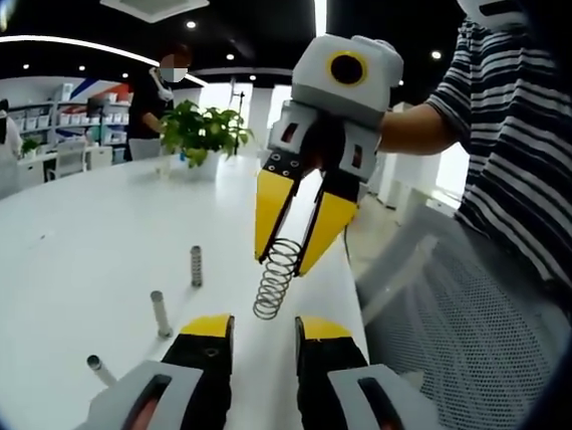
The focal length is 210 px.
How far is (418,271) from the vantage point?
0.250m

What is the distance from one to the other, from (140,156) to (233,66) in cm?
435.6

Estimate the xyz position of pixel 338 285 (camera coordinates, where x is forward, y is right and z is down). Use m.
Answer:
(0.308, 0.083, 0.109)

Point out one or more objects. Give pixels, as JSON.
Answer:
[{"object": "spring", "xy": [275, 280]}]

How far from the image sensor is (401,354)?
0.185m

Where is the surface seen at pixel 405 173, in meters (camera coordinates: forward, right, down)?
(4.092, 2.668, -0.914)

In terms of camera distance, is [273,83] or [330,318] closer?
[330,318]

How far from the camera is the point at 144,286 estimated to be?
8.54 inches

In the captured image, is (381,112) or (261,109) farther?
(261,109)

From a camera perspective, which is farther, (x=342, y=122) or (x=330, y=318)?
(x=330, y=318)

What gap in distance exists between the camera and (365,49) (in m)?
0.107

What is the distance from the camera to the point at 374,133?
15.2 cm

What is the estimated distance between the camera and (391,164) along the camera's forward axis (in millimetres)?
4316

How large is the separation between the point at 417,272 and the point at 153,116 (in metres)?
1.480

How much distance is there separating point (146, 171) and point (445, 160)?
15.912 feet

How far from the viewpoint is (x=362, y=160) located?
136 mm

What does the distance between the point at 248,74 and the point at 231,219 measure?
534.0cm

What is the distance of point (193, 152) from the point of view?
0.704 m
